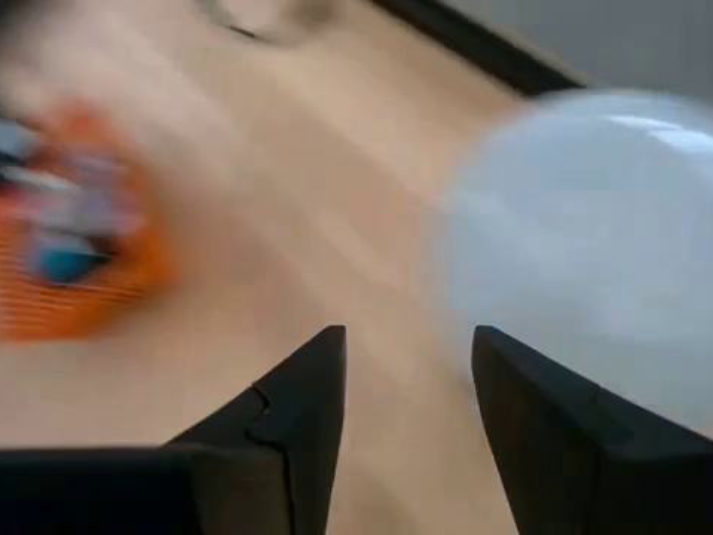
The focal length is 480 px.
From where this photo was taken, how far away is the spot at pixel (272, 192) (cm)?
35.1 centimetres

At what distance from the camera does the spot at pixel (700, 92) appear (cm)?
29.6 centimetres

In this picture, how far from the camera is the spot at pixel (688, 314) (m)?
0.104 metres

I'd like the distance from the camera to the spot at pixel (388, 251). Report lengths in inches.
12.4 inches

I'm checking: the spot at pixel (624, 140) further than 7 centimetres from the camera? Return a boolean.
true

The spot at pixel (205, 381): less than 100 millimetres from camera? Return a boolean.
false

